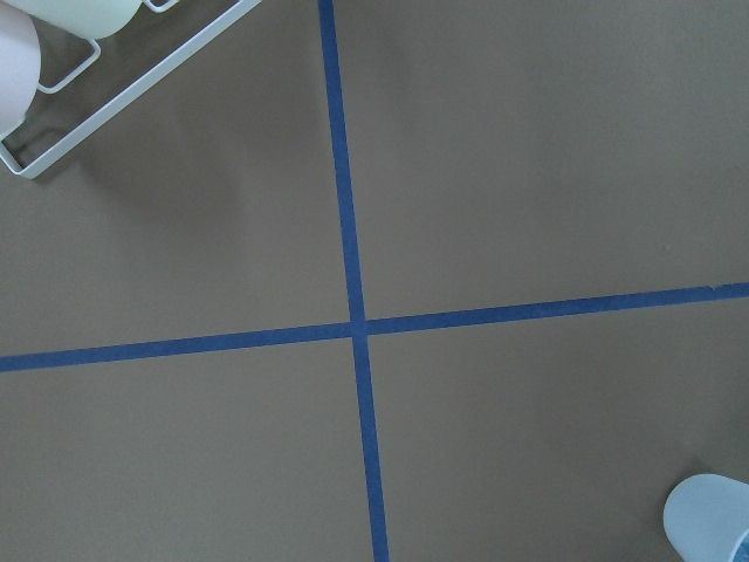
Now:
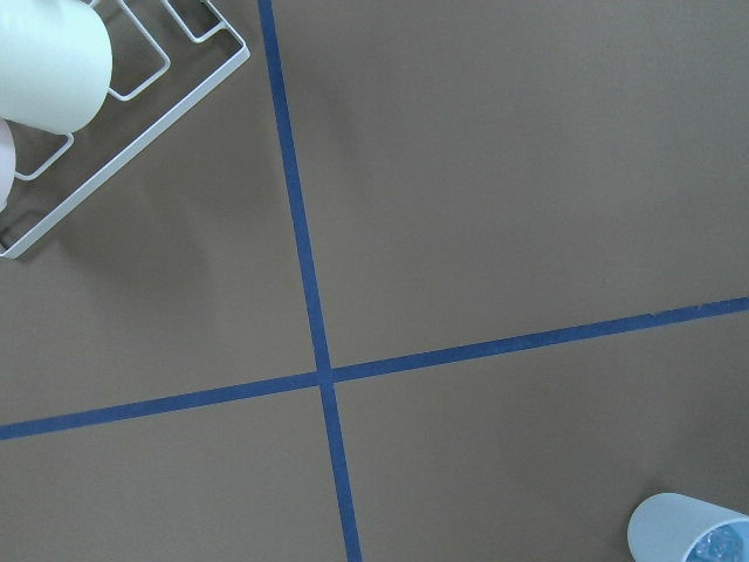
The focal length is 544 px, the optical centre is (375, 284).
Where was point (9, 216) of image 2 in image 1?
[28, 132]
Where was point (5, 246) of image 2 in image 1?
[21, 164]
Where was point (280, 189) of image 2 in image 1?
[322, 122]
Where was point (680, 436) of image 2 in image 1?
[728, 416]
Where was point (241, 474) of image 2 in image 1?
[263, 424]
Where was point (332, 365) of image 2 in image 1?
[367, 317]
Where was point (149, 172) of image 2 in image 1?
[180, 94]
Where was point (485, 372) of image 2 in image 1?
[528, 336]
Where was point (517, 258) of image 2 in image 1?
[573, 216]
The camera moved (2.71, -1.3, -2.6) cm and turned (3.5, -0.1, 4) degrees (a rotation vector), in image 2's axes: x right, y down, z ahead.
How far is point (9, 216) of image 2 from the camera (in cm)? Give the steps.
Match in image 1: (28, 132)
Lens distortion: small
Corrected for the turn = (28, 132) rotated by (-3.5, 0.1, -4) degrees = (26, 191)
Disparity in y = 191 - 216 = -25 px
Pixels from centre = 191 - 284 = -93 px
Depth = (focal length * move down - pixels from centre * move ahead) / disparity = (544 * (-1.3) - (-93) * (-2.6)) / (-25) = (-707.2 - 241.8) / (-25) = -949 / (-25) = 38.0 cm
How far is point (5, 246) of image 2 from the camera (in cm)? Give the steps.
Match in image 1: (21, 164)
Lens distortion: small
Corrected for the turn = (21, 164) rotated by (-3.5, 0.1, -4) degrees = (20, 223)
Disparity in y = 223 - 246 = -23 px
Pixels from centre = 223 - 284 = -61 px
Depth = (focal length * move down - pixels from centre * move ahead) / disparity = (544 * (-1.3) - (-61) * (-2.6)) / (-23) = (-707.2 - 158.6) / (-23) = -865.8 / (-23) = 37.6 cm
